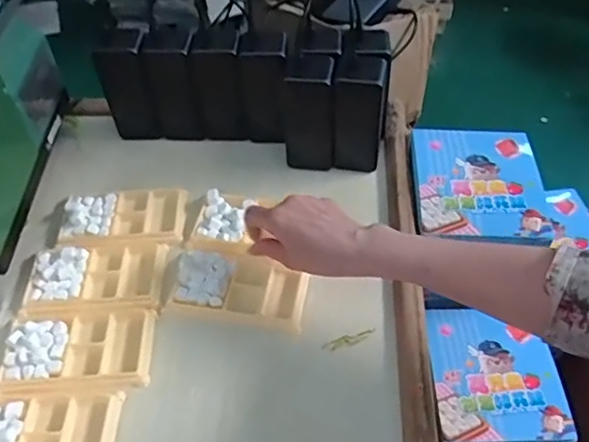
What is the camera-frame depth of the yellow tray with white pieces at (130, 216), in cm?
63.9
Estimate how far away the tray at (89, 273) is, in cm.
58.8
